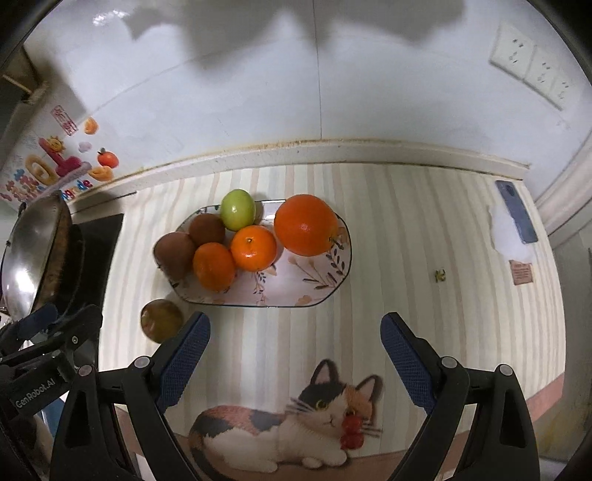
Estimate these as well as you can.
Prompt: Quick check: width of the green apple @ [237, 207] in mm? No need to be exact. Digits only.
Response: 51

